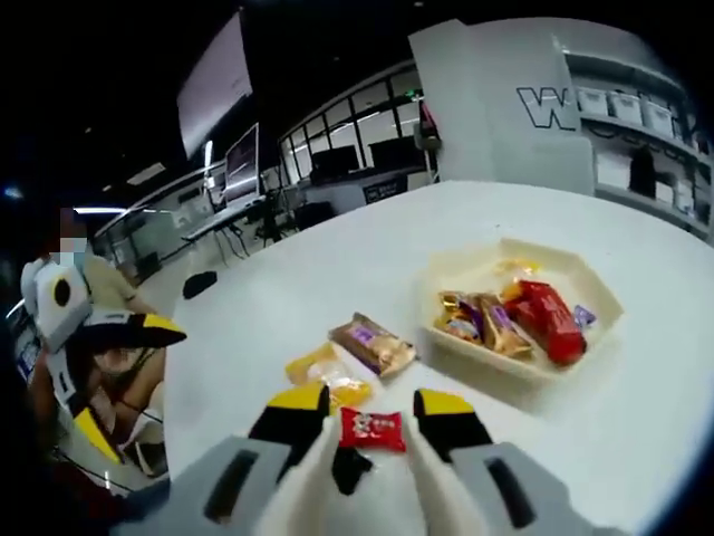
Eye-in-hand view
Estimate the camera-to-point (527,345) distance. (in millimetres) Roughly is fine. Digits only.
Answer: 148
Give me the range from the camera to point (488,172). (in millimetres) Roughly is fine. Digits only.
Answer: 1987
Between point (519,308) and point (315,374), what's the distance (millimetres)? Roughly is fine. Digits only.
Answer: 184
